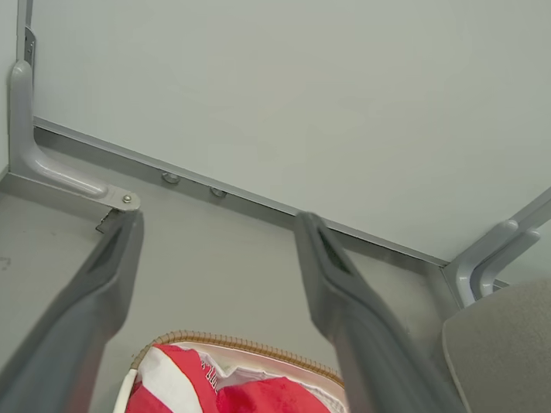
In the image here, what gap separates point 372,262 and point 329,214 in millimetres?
210

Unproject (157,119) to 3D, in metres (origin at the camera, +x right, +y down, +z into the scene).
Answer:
(-0.202, -0.152, 0.631)

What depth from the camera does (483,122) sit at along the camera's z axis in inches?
26.86

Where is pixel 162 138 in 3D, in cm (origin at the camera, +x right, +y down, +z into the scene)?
(-20.1, -12.3, 65.8)

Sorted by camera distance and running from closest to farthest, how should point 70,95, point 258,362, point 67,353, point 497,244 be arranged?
1. point 67,353
2. point 258,362
3. point 70,95
4. point 497,244

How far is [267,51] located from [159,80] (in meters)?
0.174

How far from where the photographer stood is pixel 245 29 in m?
0.543

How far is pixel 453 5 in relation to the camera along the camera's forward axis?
1.790 feet

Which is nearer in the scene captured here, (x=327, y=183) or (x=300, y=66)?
(x=300, y=66)

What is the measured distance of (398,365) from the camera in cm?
6.9

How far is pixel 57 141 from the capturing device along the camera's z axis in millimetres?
707

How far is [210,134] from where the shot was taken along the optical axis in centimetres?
66.1

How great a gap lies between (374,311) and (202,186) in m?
0.774

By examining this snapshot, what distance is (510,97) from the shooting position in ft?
2.145

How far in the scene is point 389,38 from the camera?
571mm

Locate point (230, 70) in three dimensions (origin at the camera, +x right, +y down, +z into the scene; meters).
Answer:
(-0.070, -0.212, 0.583)

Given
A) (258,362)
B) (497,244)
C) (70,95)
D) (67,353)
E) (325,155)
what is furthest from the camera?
(497,244)

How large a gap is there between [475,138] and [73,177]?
673 mm

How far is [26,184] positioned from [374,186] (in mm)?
645

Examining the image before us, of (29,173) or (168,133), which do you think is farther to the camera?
(168,133)

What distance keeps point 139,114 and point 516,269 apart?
2.992ft

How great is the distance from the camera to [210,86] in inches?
23.50

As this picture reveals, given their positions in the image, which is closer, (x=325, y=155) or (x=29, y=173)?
(x=29, y=173)
